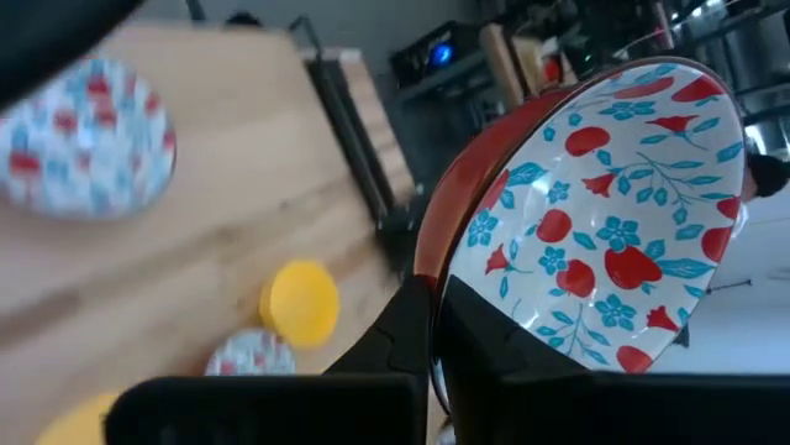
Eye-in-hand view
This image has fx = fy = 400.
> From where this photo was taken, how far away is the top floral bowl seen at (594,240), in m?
0.157
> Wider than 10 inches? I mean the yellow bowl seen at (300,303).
No.
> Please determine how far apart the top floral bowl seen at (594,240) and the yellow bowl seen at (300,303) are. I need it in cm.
46.4
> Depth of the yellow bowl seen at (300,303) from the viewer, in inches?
21.9
